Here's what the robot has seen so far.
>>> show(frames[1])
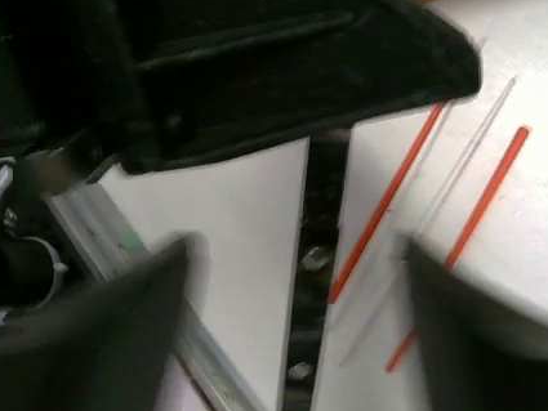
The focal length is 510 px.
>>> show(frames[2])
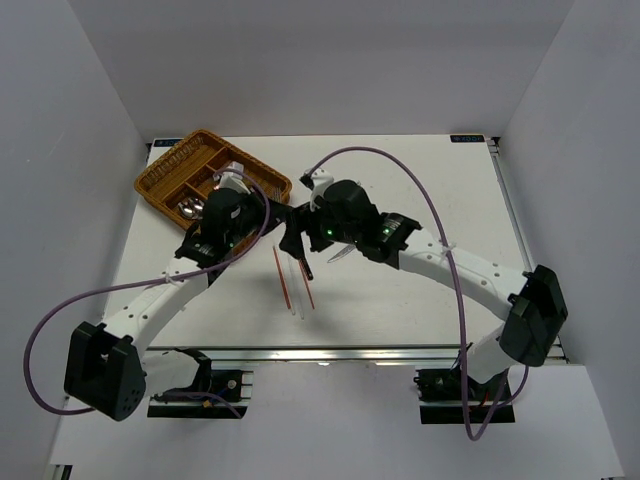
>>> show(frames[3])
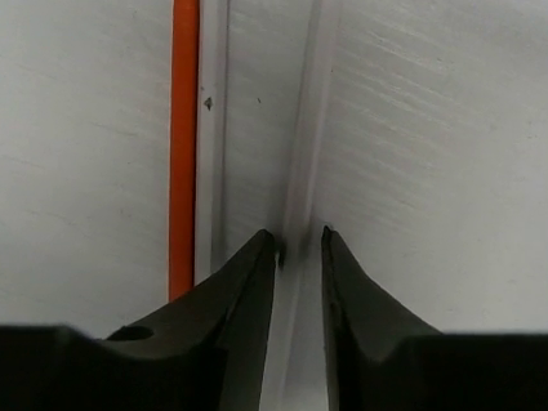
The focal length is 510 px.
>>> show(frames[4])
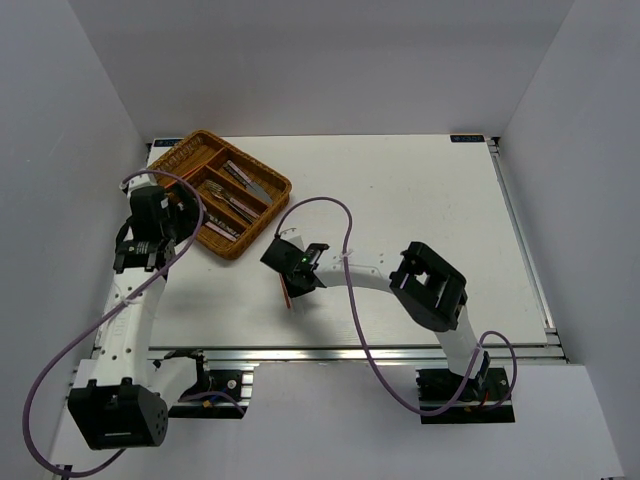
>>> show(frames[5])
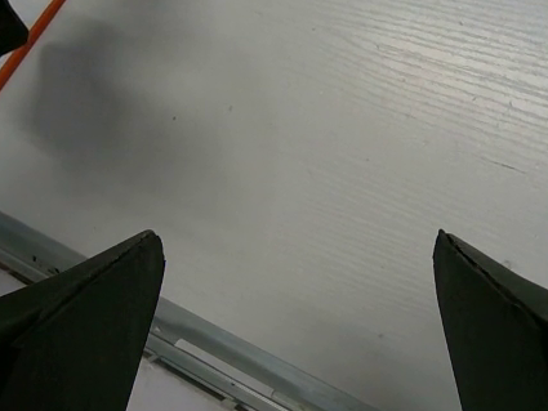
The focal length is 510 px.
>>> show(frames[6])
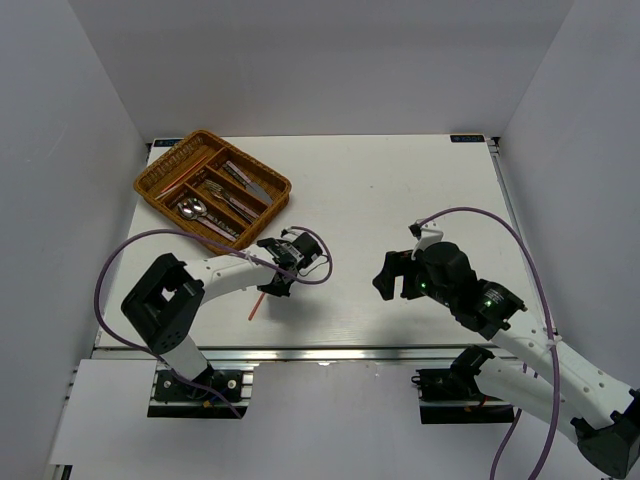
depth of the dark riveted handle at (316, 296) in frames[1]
Judging by eye, the dark riveted handle at (316, 296) in frames[1] is 156 mm from the camera.
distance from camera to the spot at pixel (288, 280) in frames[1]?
Looking through the camera, the spot at pixel (288, 280) in frames[1] is about 386 mm away.
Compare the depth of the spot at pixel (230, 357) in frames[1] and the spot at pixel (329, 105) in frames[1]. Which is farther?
Checking the spot at pixel (230, 357) in frames[1] against the spot at pixel (329, 105) in frames[1], the farther from the camera turns out to be the spot at pixel (230, 357) in frames[1].
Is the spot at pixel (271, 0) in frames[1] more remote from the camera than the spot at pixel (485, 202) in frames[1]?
Nope.
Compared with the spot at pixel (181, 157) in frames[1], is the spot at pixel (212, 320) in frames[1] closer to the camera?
Nope.
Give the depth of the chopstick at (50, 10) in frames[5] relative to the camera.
The estimated depth of the chopstick at (50, 10) in frames[5] from the camera is 384 mm.
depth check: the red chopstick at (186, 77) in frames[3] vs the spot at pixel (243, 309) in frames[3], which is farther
Of the red chopstick at (186, 77) in frames[3] and the spot at pixel (243, 309) in frames[3], the one sitting further away is the red chopstick at (186, 77) in frames[3].
